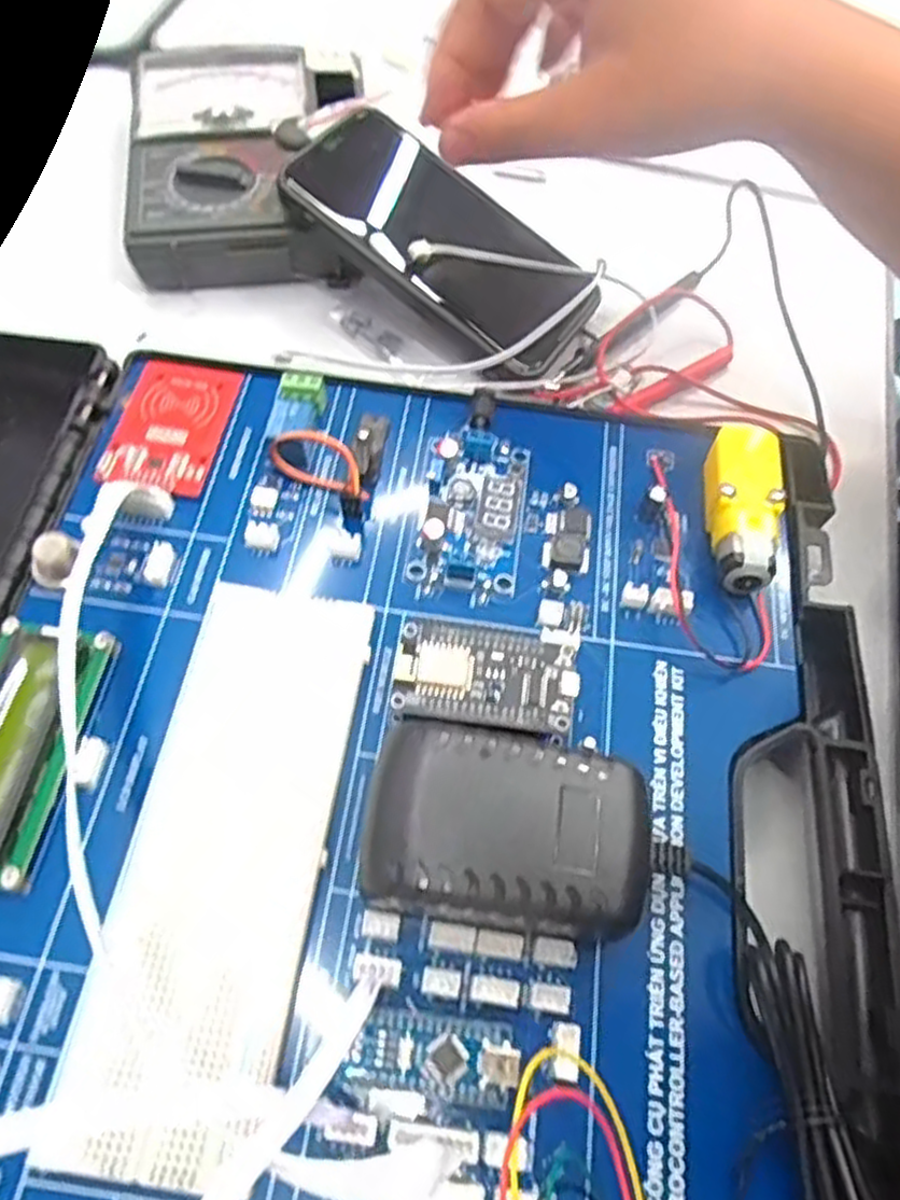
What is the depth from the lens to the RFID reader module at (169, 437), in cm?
31.1
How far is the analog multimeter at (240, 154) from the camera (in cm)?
42.1
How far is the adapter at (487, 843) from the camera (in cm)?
22.7
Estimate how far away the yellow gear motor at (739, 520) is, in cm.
29.1
